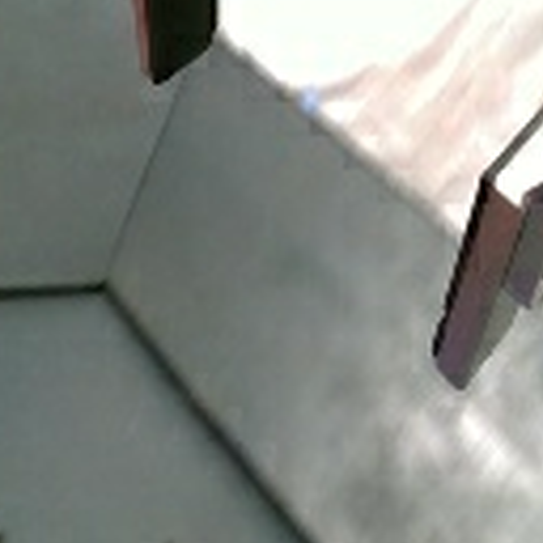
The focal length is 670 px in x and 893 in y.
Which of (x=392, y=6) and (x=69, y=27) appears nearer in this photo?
(x=69, y=27)

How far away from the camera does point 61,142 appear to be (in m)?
0.49

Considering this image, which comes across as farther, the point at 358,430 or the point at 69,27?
the point at 69,27

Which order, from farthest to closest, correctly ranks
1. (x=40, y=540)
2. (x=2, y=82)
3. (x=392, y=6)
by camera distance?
(x=392, y=6) → (x=2, y=82) → (x=40, y=540)

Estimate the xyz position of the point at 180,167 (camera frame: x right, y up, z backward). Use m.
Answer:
(-0.075, 0.064, -0.548)

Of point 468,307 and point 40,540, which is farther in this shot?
point 40,540

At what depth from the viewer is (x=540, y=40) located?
0.55m

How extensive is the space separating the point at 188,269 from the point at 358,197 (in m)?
0.14

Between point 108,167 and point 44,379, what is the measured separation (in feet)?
0.53

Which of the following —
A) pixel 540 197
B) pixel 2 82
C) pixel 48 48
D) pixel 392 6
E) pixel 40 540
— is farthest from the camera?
pixel 392 6

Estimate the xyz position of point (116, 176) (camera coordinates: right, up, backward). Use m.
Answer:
(-0.123, 0.056, -0.528)

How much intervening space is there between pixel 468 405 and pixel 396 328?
0.204ft

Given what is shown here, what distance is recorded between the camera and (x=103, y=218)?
515mm

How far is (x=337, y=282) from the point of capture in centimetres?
48.2

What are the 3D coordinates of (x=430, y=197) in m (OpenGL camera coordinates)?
(0.142, 0.049, -0.599)

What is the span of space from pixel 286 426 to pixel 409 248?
13.7 cm

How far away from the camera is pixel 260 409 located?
446 mm

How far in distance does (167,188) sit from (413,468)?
0.845 ft

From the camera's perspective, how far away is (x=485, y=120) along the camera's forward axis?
1.887 ft

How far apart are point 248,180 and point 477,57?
213 millimetres

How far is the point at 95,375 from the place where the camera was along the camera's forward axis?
0.44 meters

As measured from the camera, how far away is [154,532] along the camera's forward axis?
0.36m

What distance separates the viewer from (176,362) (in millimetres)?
471
